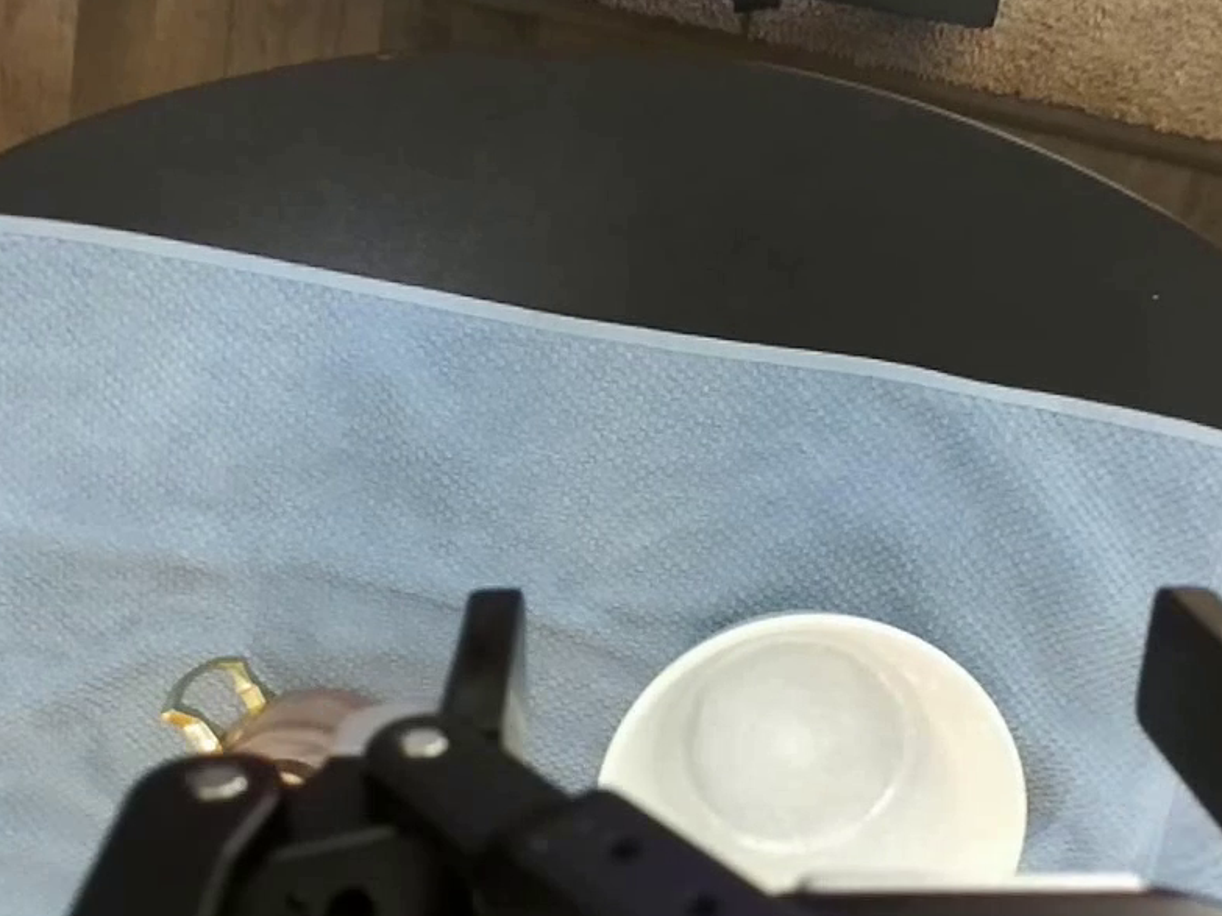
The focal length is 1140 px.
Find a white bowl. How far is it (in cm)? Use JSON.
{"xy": [802, 746], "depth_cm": 48.2}
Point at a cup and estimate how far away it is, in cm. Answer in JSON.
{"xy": [309, 718], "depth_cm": 48.0}
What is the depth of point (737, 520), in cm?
47.7
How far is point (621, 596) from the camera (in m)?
0.487
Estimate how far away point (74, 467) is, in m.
0.482
